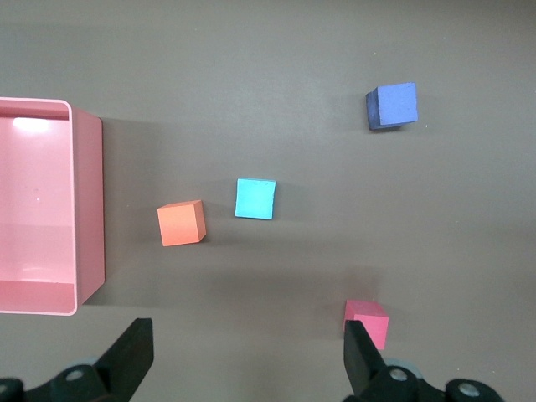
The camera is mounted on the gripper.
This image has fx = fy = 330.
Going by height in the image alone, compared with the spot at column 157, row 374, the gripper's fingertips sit higher.
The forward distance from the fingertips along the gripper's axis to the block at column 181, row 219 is 35 centimeters.
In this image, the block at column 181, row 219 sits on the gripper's left.
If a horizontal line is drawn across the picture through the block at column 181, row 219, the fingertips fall below it.
